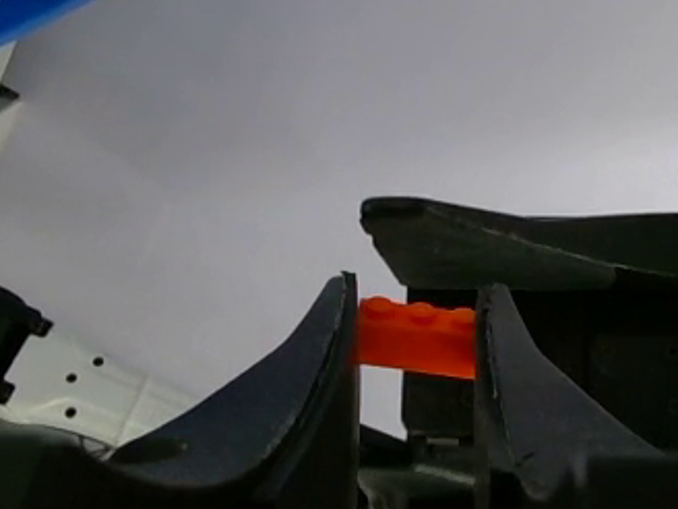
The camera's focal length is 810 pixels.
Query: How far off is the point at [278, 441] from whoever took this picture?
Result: About 7.9 centimeters.
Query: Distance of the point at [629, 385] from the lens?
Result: About 21.2 centimeters.
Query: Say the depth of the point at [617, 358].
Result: About 21.4 centimeters.
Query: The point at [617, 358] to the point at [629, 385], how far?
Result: About 0.8 centimeters.
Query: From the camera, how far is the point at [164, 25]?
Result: About 76.6 centimeters.
